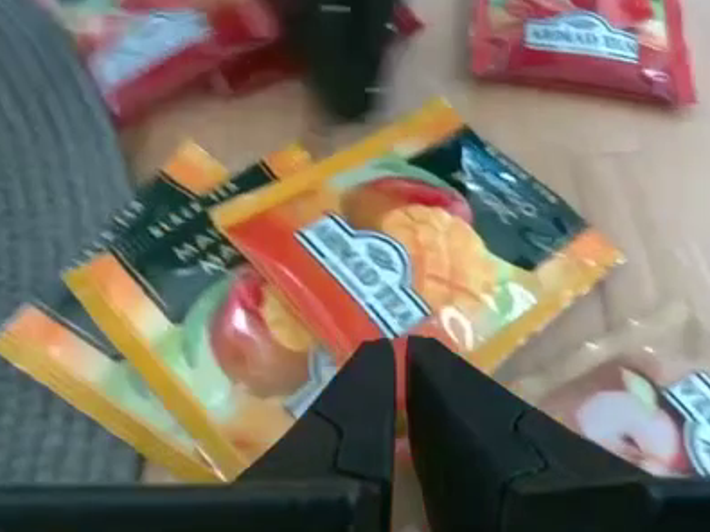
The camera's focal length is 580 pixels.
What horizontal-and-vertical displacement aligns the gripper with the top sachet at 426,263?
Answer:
Move the gripper 0.9 centimetres to the right and 0.7 centimetres up.
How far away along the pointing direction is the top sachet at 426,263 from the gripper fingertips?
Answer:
Still 2.8 centimetres.
